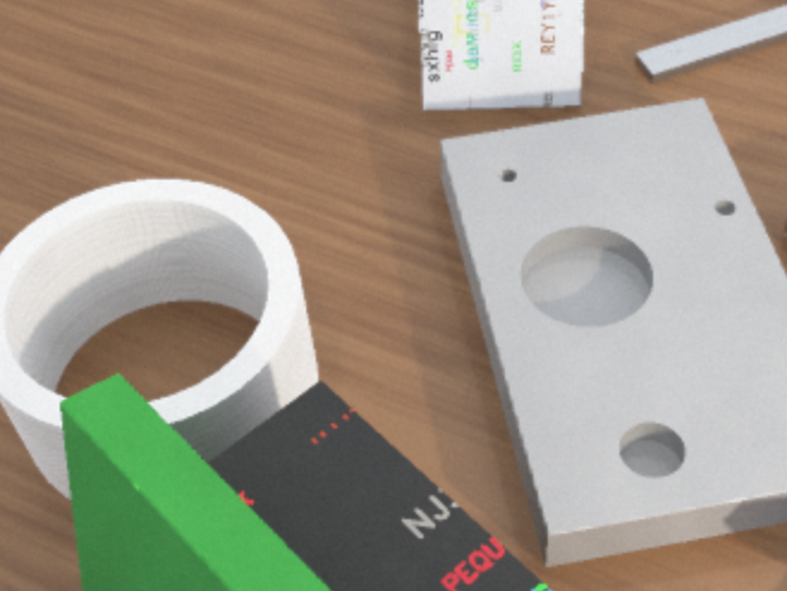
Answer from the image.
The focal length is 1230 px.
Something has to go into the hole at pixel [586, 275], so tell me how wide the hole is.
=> about 4 centimetres
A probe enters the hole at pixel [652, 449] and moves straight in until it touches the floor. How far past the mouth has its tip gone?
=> about 1 centimetre
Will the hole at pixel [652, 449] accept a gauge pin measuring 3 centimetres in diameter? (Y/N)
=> N
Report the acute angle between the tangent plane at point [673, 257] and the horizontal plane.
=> about 0 deg
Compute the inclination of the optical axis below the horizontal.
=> about 50 deg
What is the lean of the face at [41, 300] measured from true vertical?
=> about 0 deg
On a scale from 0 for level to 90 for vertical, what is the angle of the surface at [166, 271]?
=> about 90 deg
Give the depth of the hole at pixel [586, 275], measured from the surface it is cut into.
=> about 1 centimetre
